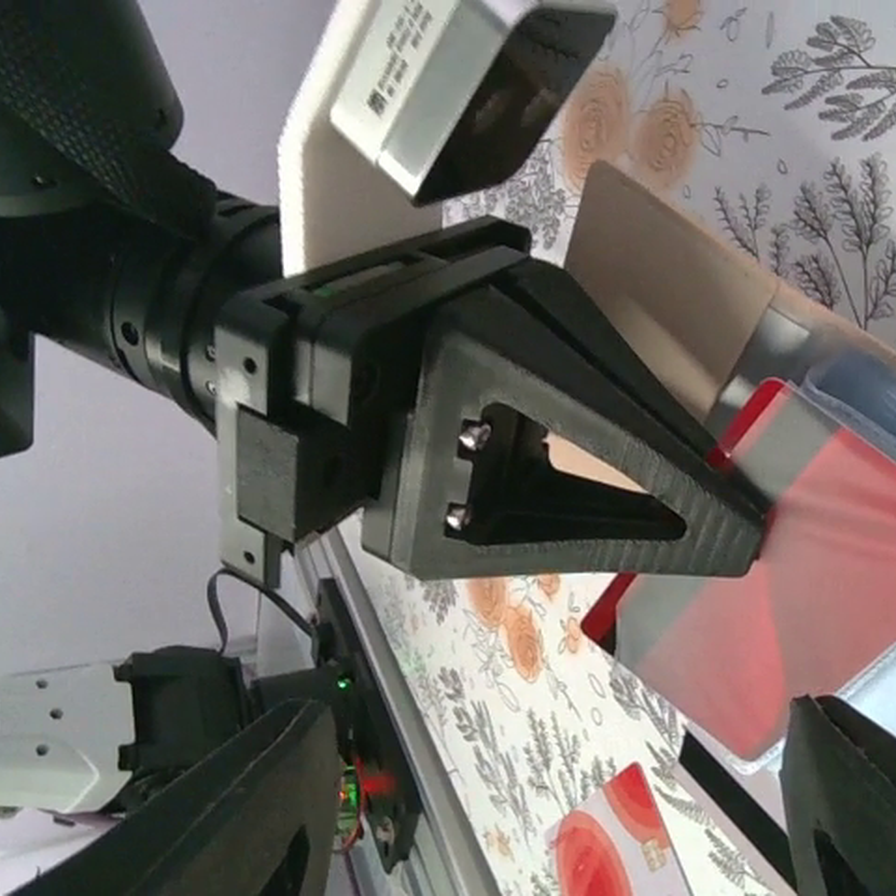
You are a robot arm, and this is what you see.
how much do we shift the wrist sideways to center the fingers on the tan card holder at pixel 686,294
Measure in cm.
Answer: Right: 2.5 centimeters
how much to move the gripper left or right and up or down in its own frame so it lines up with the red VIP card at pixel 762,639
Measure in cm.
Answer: Right: 4.2 centimeters and down: 4.2 centimeters
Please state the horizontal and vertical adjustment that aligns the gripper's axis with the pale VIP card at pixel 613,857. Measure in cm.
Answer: Right: 1.5 centimeters and down: 17.7 centimeters
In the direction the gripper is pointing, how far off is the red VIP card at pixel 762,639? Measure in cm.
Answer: 7.3 centimeters
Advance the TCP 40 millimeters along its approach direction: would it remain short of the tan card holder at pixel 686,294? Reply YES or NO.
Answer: YES
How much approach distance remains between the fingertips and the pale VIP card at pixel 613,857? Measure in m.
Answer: 0.122 meters
